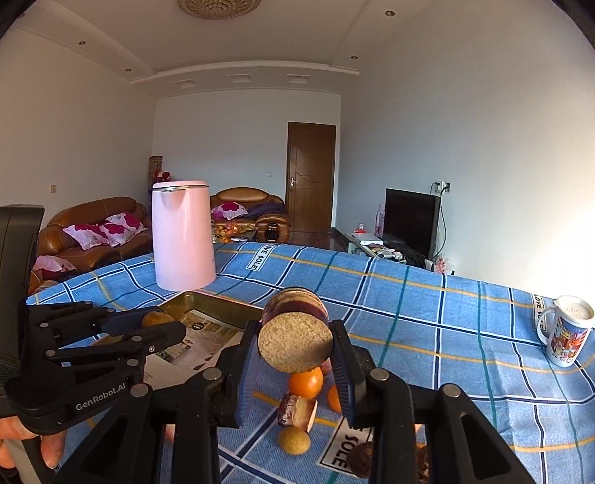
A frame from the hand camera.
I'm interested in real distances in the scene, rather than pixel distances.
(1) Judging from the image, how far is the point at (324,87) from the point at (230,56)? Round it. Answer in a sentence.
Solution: The actual distance between the point at (324,87) and the point at (230,56) is close to 1.8 meters.
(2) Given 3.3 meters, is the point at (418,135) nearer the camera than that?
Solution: Yes.
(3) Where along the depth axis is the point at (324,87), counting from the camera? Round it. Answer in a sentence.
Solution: The estimated depth of the point at (324,87) from the camera is 3.8 meters.
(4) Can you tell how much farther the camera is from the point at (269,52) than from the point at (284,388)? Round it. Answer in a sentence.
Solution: The extra depth of the point at (269,52) over the point at (284,388) is 2.5 meters.
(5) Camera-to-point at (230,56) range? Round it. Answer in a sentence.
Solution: From the lens, the point at (230,56) is about 2.8 meters away.
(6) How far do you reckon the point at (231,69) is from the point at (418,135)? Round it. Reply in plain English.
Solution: Straight-line distance, the point at (231,69) to the point at (418,135): 3.0 meters.
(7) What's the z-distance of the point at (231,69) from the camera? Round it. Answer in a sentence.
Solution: As far as I can tell, the point at (231,69) is 3.1 meters from the camera.
